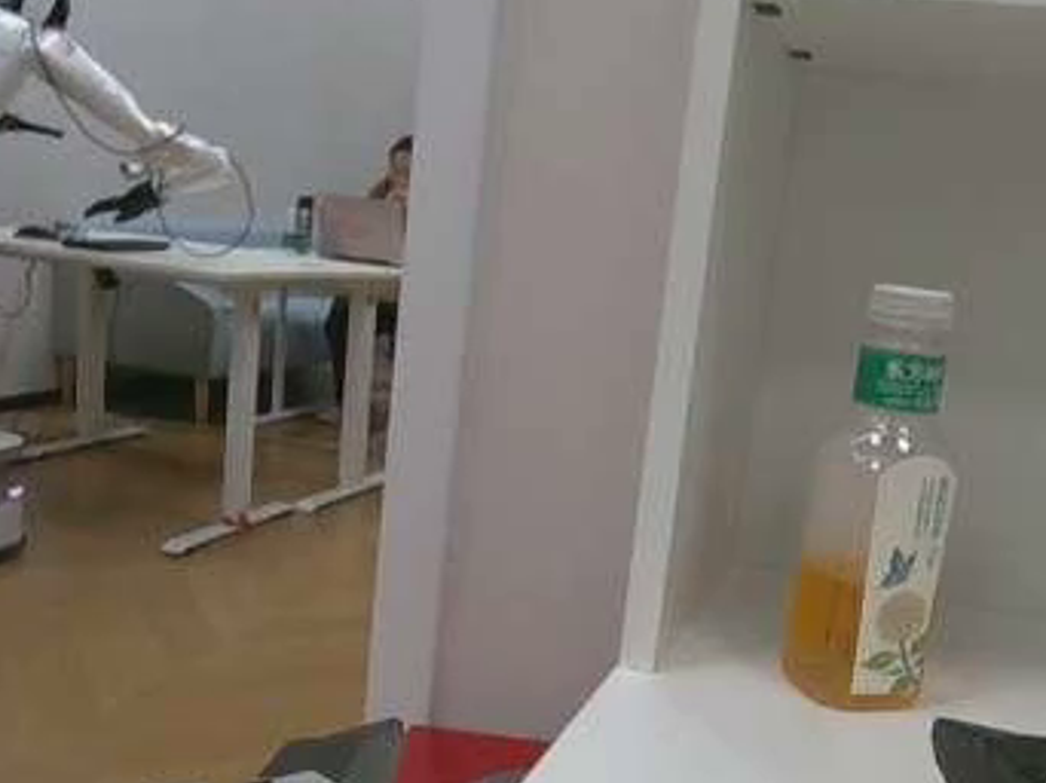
What's the actual width across the bottle at <860, 628>, in inches?
Approximately 2.5 inches

Estimate how far from the lens the bottle at <860, 628> is. Answer in inches.
Approximately 22.4 inches

how long the bottle at <860, 628> in real life
Answer in inches.
Approximately 7.9 inches

